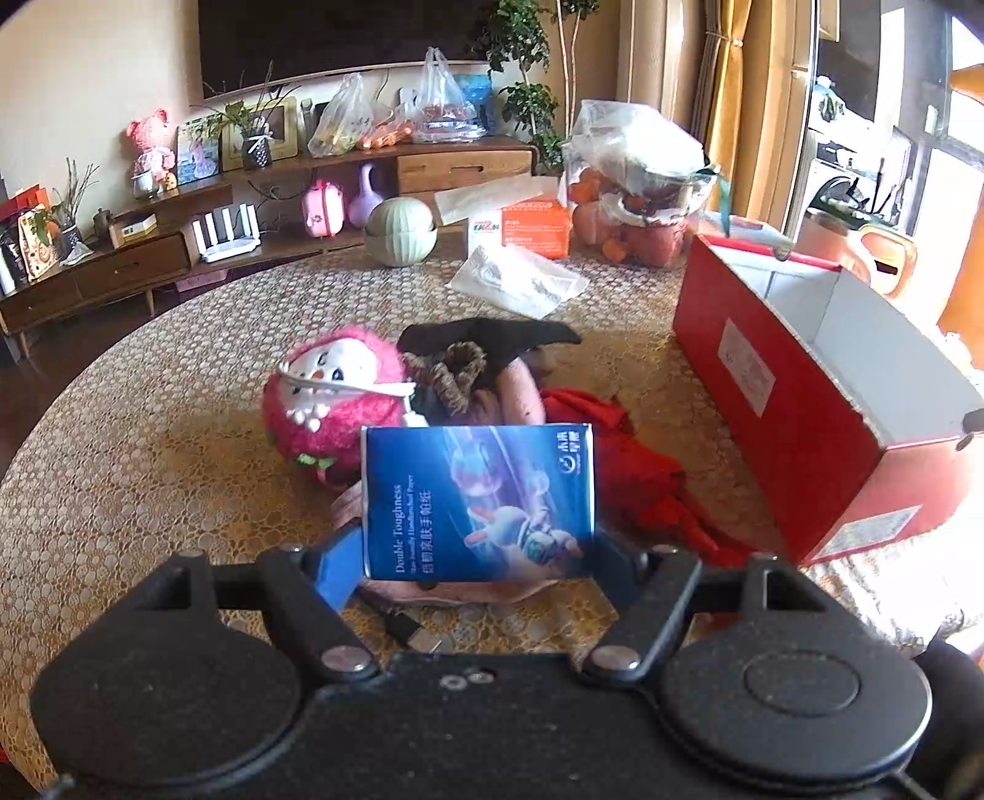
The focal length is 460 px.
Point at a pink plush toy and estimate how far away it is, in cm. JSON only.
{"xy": [343, 381], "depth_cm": 24.1}
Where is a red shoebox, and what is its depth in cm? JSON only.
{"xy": [842, 407], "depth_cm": 18.3}
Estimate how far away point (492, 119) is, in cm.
157.6
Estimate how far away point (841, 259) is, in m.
0.434
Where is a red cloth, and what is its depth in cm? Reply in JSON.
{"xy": [640, 490], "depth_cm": 23.2}
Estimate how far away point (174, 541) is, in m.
0.240
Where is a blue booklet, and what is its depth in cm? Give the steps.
Location: (456, 504)
Edges: (363, 506), (594, 501)
Size in pixels = √((594 − 363)² + (506 − 501)²) = 231 px
Real size ≈ 6.6 cm
Depth = focal length × real size ÷ size in pixels = 460 × 6.6 ÷ 231 = 13.1 cm
